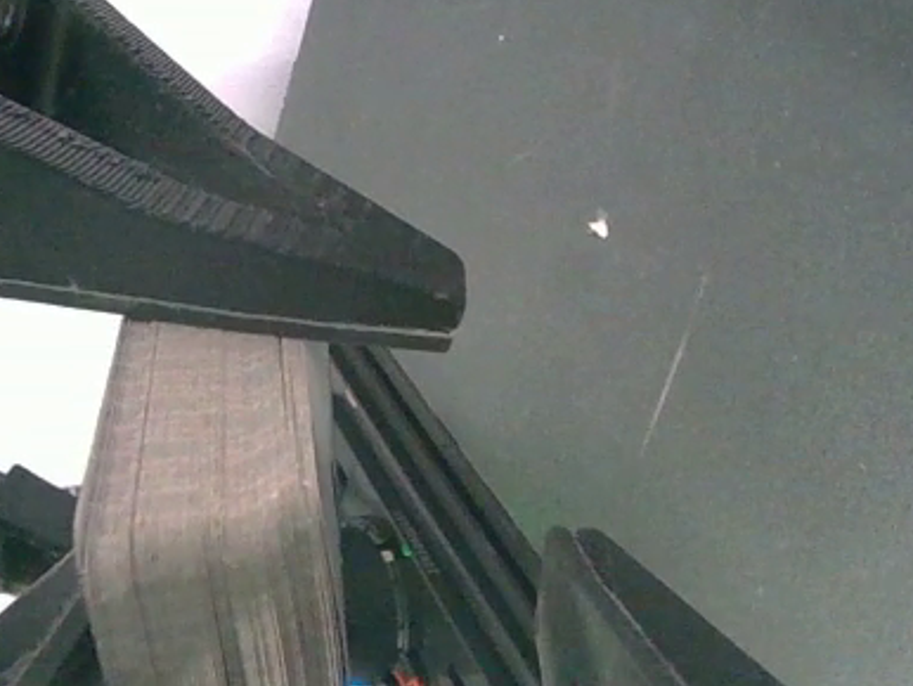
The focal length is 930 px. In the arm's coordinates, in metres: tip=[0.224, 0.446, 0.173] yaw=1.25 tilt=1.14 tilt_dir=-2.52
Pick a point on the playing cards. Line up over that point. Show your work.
Playing cards: pixel (216, 583)
Where the gripper would land: right of the picture
Error right in the picture ≈ 0.017 m (as if seen from straight overhead; perspective puts the point's pixel left of the landing spot)
Error up in the picture ≈ 0.005 m
Picture right, in the arm's axes = (cos(yaw), sin(yaw)) = (cos(1.25), sin(1.25)) = (0.315, 0.949)
Picture up, in the arm's axes = (-sin(yaw), cos(yaw)) = (-0.949, 0.315)
Move = error right × picture right + error up × picture up = 0.017 × (0.315, 0.949) + 0.005 × (-0.949, 0.315) = (0.001, 0.018) m
Goal = tip + move = (0.224, 0.446) + (0.001, 0.018) = (0.225, 0.464) m
Length of the move = √(0.001² + 0.018²) = 0.018 m
Lined up before the move (within 0.02 m)? 0.018 < 0.02, so yes
